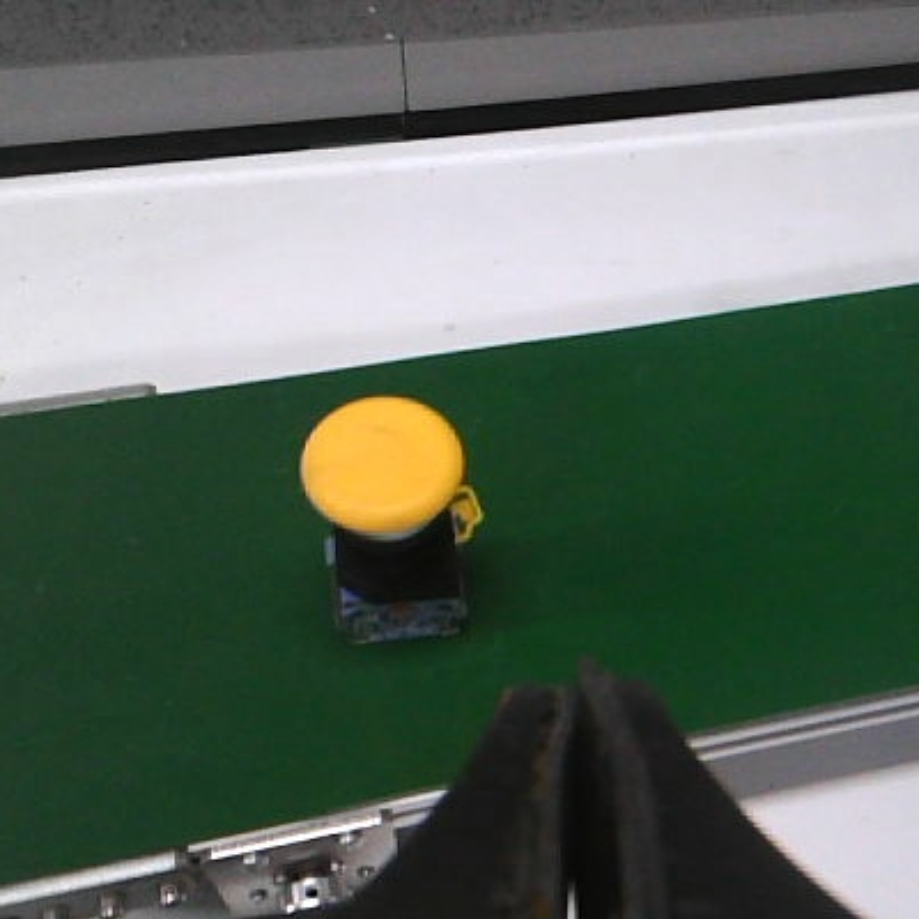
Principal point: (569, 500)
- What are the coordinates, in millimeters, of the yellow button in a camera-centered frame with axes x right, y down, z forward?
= -45, -10, 270
